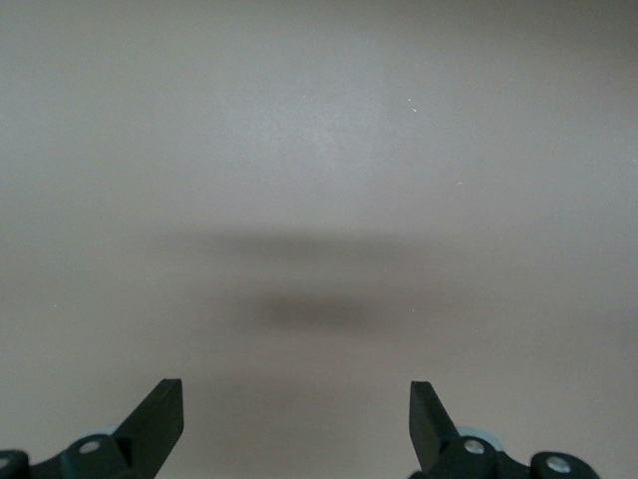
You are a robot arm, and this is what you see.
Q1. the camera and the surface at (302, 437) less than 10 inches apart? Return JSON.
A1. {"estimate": false}

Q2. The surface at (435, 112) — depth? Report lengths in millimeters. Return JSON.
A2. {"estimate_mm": 432}

